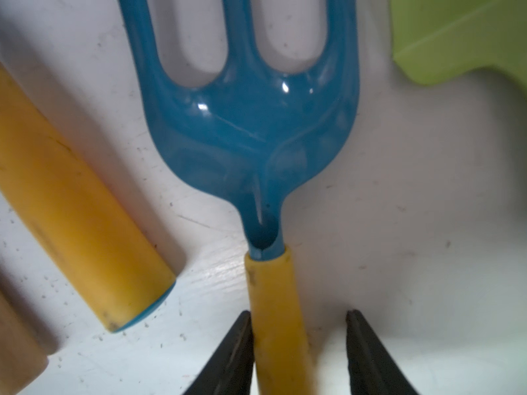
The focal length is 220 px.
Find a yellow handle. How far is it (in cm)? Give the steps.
Position in the image: (282, 353)
Edge pixels: (252, 326), (303, 320)
Apparent size = √((303 − 252)² + (326 − 320)²) = 51 px
Real size ≈ 1.9 cm
Distance from the camera = focal length × real size / apparent size = 220 × 1.9 / 51 = 8.2 cm
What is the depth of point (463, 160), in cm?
7.6
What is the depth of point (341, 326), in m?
0.10
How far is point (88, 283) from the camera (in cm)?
7.4
